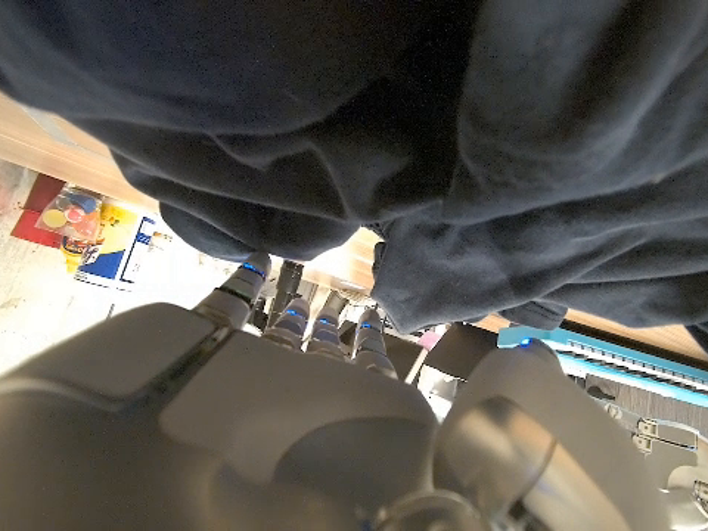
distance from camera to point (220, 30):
7 centimeters
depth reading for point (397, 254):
18 centimeters
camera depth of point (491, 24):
5 centimeters
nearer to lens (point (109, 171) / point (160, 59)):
point (160, 59)
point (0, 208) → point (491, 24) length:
100 centimeters
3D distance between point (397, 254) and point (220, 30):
13 centimeters
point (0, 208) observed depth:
74 centimeters
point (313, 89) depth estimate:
8 centimeters
